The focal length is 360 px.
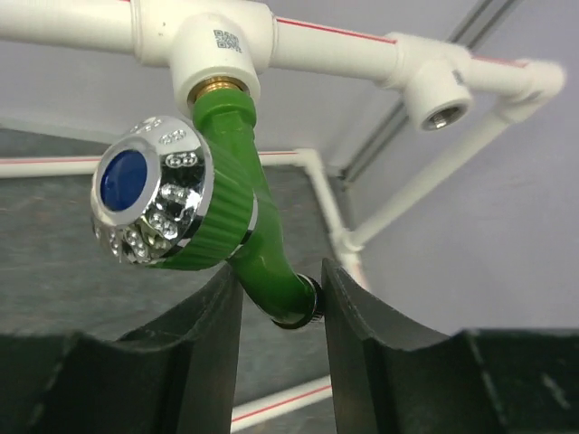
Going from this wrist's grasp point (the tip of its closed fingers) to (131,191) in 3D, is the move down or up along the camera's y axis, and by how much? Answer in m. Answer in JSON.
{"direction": "up", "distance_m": 0.028}

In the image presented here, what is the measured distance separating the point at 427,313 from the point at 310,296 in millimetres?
446

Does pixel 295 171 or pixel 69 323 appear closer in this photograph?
pixel 69 323

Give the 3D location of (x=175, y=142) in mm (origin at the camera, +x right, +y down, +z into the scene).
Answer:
(-31, -21, 97)

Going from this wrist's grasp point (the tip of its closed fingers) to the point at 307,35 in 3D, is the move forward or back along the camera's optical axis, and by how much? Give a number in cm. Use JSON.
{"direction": "forward", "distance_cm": 3.1}

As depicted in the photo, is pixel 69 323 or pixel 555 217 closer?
pixel 555 217

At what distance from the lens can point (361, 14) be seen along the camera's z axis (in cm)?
44.3

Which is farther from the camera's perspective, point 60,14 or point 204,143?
point 60,14

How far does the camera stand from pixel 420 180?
1.304 ft

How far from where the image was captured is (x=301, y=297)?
0.13 m

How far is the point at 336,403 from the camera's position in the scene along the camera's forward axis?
0.11 meters

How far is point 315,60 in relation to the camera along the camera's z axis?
0.19m

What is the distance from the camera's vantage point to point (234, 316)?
0.384ft

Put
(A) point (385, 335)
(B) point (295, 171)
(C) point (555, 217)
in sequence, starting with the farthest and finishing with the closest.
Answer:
(B) point (295, 171), (C) point (555, 217), (A) point (385, 335)

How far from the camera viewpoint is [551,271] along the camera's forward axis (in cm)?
36.0

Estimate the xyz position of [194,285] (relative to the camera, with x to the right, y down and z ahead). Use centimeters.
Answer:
(-13.1, 9.4, 49.3)

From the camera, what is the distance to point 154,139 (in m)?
0.10

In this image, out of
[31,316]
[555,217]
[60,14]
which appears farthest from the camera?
[31,316]

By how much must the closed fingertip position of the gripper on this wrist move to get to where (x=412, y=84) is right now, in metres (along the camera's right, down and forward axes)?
(0.081, -0.105, 0.073)

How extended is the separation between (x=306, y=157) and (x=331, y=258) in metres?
0.19

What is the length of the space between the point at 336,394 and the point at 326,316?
28 mm

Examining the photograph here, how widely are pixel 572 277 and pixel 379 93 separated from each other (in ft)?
1.19

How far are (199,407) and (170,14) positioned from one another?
144 mm

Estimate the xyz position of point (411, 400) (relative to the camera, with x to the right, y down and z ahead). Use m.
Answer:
(0.019, 0.028, 0.053)

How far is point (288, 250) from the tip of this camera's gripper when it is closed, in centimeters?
42.4

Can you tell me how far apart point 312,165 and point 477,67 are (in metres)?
0.42

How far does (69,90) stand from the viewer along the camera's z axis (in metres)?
0.50
